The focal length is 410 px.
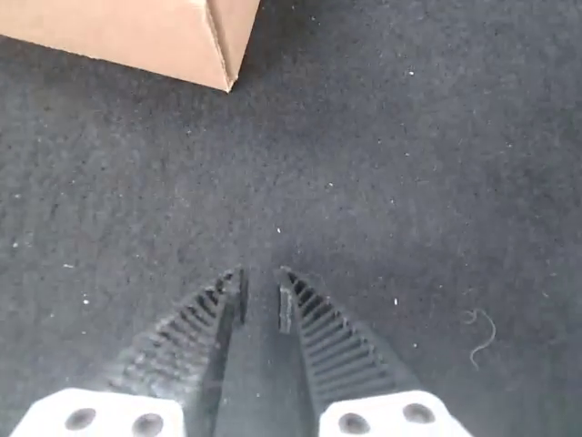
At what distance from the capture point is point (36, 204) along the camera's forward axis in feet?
0.458

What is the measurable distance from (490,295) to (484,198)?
0.032m

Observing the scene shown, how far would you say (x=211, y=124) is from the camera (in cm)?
14.3

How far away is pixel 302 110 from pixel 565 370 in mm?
117

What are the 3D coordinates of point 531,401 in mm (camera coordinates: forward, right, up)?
(126, 75, -57)

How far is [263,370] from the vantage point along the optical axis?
0.427ft

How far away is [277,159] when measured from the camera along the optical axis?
14.1 centimetres

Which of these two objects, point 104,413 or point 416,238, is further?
point 416,238

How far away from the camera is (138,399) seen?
80 mm

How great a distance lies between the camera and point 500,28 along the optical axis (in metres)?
0.148

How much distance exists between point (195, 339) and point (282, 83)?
9.1cm

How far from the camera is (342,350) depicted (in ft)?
0.320

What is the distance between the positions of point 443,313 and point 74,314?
0.118 m

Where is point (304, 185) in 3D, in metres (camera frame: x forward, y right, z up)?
(0.139, 0.006, 0.010)

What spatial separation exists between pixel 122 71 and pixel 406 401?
13.5 centimetres

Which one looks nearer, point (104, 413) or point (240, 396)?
point (104, 413)

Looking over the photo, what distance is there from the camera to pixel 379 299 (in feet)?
0.435

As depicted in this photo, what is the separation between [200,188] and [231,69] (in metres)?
0.041

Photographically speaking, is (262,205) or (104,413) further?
(262,205)

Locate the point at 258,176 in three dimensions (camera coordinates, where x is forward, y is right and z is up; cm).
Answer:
(14.0, -0.9, 1.3)

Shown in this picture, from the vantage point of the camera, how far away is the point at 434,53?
145mm
